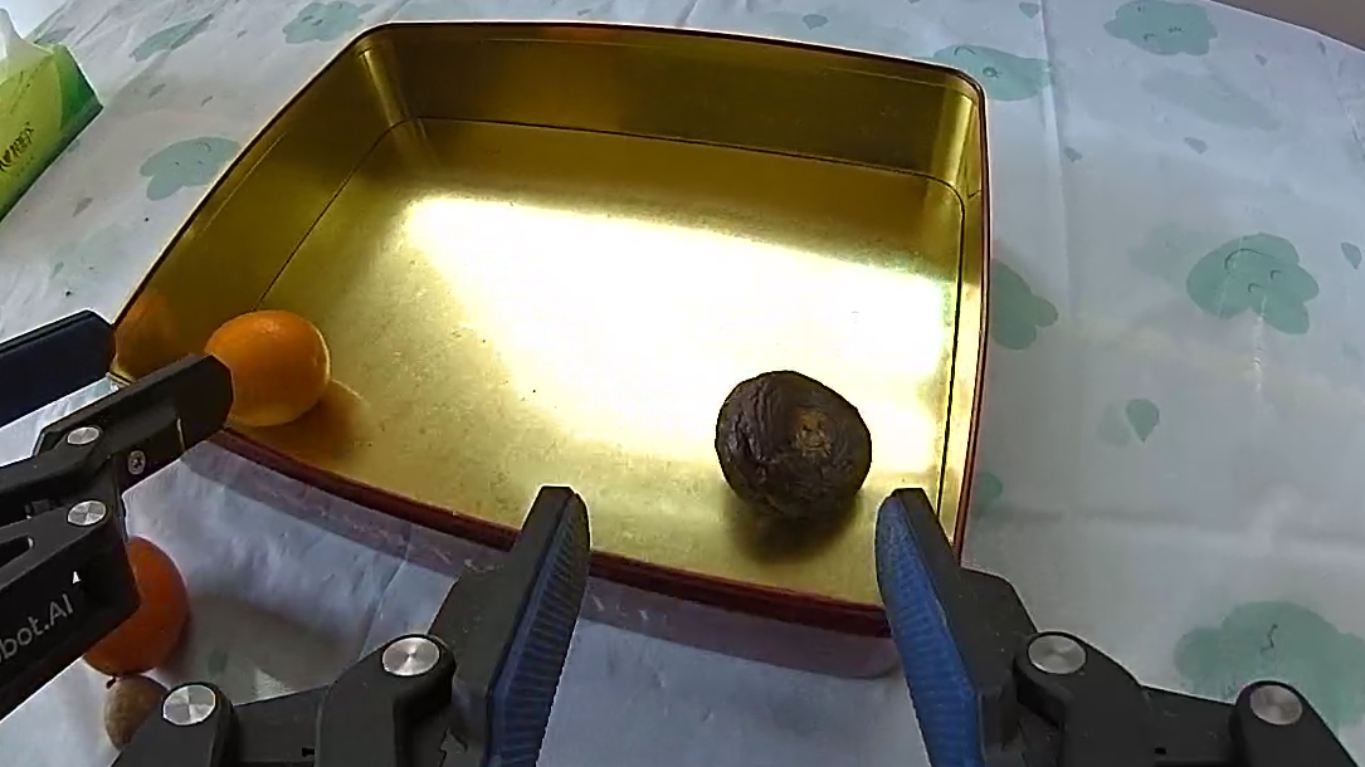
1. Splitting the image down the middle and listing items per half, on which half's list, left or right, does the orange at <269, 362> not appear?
right
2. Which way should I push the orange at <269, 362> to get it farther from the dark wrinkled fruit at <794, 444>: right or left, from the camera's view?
left
